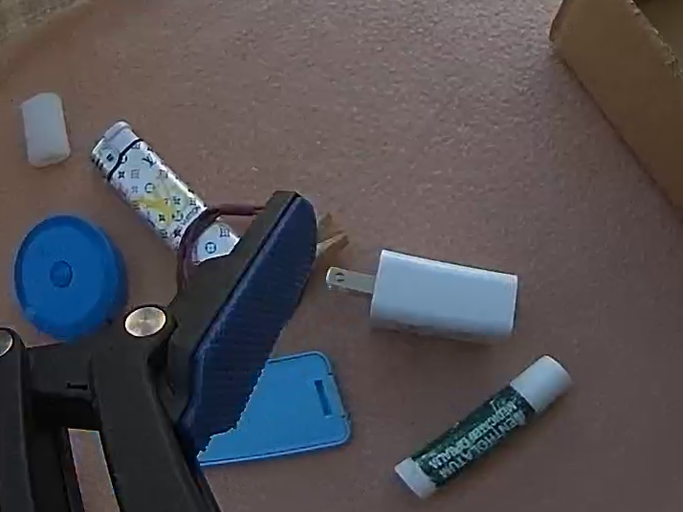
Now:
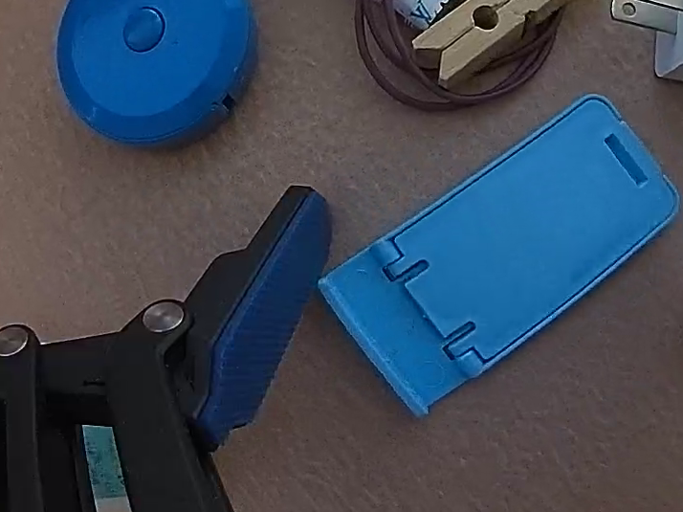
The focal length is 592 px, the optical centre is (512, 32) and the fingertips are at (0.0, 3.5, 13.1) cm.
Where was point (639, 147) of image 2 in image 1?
[333, 390]
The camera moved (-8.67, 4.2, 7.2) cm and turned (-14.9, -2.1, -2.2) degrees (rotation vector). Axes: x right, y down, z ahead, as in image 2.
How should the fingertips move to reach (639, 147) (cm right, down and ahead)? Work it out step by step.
Same point in image 1: (333, 390)
Lens distortion: too large to triangulate
Estimated depth ~ 13.9 cm
Right of the camera ~ 3.1 cm
Down from the camera ~ 2.8 cm
Offset = (right, down, depth) - fingertips = (3.1, 2.8, 13.9) - (0.0, 3.5, 13.1) = (3.1, -0.7, 0.8) cm
Between the fingers? maybe
